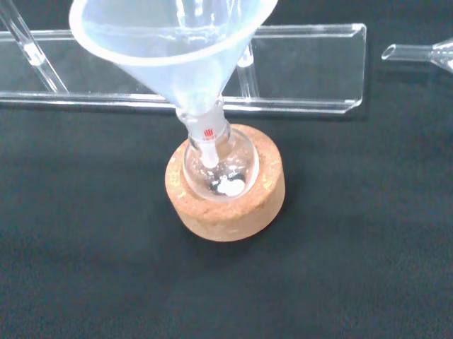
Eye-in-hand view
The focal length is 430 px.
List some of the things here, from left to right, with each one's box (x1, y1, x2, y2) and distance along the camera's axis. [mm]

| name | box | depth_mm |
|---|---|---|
| clear acrylic rack | [0, 23, 367, 114] | 365 |
| clear glass tube | [0, 0, 68, 93] | 387 |
| round-bottom glass flask | [177, 99, 259, 203] | 266 |
| clear glass tube | [236, 43, 259, 101] | 375 |
| translucent plastic funnel | [382, 39, 453, 73] | 332 |

